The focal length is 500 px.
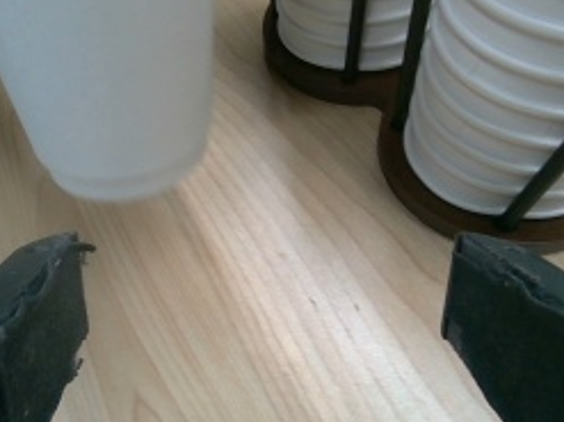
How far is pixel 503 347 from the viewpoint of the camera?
83mm

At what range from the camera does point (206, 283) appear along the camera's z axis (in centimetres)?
21.2

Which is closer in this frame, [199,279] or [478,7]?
[478,7]

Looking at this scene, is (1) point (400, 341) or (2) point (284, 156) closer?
(1) point (400, 341)

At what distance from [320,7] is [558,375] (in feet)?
0.649

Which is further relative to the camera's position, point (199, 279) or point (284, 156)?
point (284, 156)

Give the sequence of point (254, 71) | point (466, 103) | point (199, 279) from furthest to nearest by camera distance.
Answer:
point (254, 71) > point (199, 279) > point (466, 103)

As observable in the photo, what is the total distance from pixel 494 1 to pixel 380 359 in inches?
4.95

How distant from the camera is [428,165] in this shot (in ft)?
0.699

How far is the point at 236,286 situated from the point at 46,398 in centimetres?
13.9

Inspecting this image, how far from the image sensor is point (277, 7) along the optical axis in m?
0.262

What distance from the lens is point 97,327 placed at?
20.2 cm

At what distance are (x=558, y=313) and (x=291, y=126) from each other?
19.7 centimetres

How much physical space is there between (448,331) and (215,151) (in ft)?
0.568

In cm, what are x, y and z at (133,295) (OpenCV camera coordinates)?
(-6.5, 3.7, 20.9)

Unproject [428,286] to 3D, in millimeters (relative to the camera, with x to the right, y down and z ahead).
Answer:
(59, 31, 209)

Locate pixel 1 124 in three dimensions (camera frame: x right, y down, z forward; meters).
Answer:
(-0.159, -0.050, 0.267)

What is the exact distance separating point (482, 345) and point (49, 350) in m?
0.073

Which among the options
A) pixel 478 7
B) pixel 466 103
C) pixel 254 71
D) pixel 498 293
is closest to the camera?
pixel 498 293

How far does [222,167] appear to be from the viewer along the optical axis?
0.245 m

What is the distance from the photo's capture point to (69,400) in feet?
0.610

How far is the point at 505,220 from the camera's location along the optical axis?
203 mm

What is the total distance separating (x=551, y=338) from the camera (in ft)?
0.240
